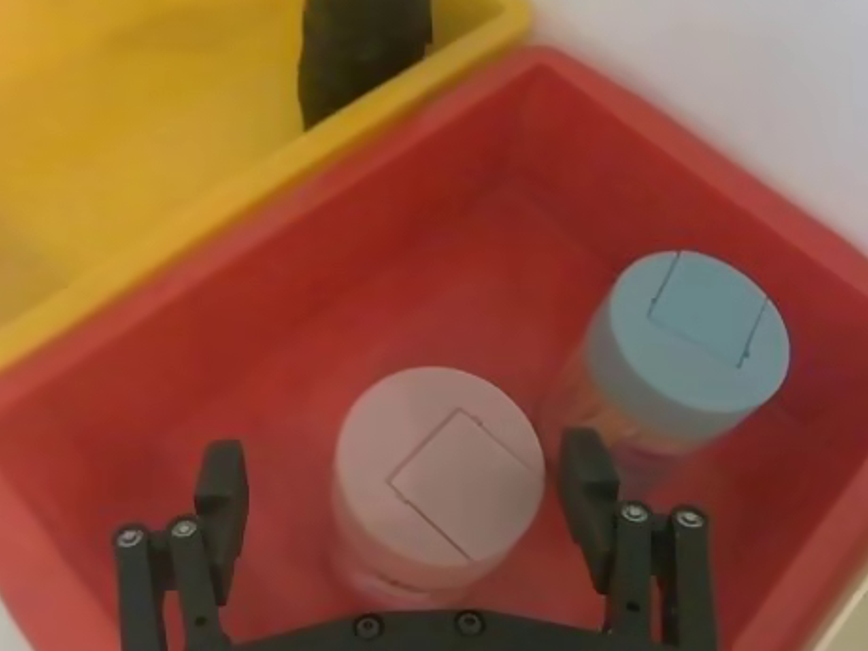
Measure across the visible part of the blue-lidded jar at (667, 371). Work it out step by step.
Real span ≈ 4.6 cm
Edges: (590, 325), (745, 419)
Apparent span = √((745 − 590)² + (419 − 325)²) = 181 px
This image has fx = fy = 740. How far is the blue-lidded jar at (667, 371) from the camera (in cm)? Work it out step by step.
Depth = focal length × real span / apparent span = 740 × 4.6 / 181 = 18.8 cm
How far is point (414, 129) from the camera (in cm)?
25.1
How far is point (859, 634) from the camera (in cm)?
23.5
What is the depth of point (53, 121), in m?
0.326
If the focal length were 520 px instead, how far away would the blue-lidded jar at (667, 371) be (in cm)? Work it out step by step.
Depth = focal length × real span / apparent span = 520 × 4.6 / 181 = 13.2 cm
